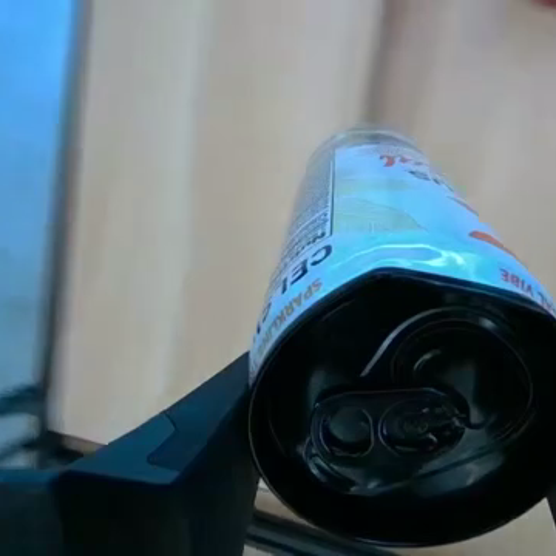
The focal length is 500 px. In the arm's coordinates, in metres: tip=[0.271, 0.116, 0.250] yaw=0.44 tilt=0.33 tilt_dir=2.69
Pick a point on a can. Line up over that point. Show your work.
Can: pixel (417, 408)
Going straight down, the gripper lands at: (381, 370)
Gap right in the image ≈ 0.009 m
Gap up in the image ≈ 0.001 m
Image right, in the arm's axes = (cos(yaw), sin(yaw)) = (cos(0.44), sin(0.44)) = (0.905, 0.426)
Image up, in the arm's axes = (-sin(yaw), cos(yaw)) = (-0.426, 0.905)
Move = gap right * image right + gap up * image up = 0.009 * (0.905, 0.426) + 0.001 * (-0.426, 0.905) = (0.008, 0.005) m
Goal = tip + move = (0.271, 0.116) + (0.008, 0.005) = (0.279, 0.121) m
Length of the move = sqrt(0.008^2 + 0.005^2) = 0.009 m
Already lined up (within 0.02 m)? 0.009 < 0.02, so yes
